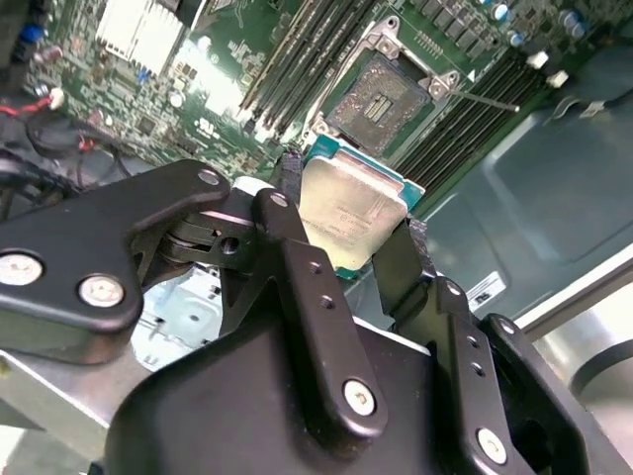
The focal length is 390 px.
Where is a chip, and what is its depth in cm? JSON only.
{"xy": [383, 99], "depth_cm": 27.7}
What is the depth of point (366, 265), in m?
0.360
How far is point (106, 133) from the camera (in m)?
0.299
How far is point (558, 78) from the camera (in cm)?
24.9
